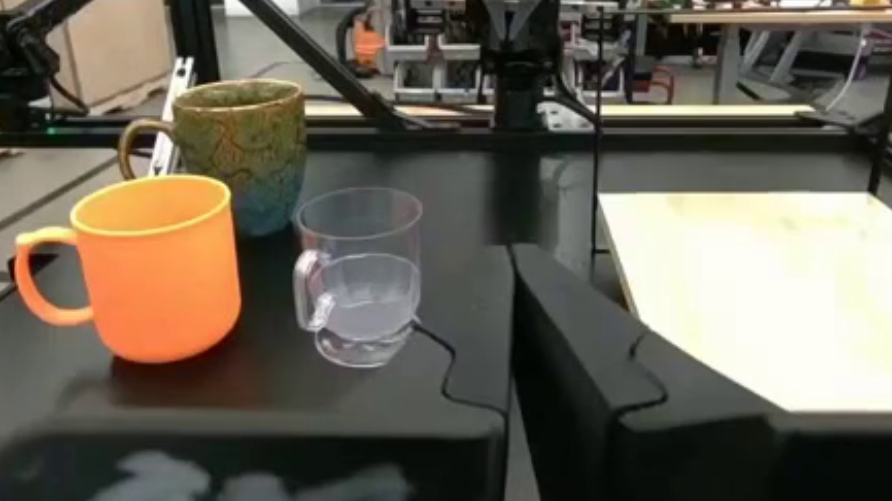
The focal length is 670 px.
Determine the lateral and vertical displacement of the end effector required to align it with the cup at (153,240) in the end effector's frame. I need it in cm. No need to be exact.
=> The gripper should go 16cm left and 11cm down.
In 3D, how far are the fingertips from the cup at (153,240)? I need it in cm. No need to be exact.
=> My estimate: 29cm.
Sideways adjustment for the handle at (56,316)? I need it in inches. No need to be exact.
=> Roughly 9in left.
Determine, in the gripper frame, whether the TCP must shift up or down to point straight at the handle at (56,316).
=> Shift down.
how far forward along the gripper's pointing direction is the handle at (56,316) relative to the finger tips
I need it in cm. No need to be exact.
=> Still 23cm.
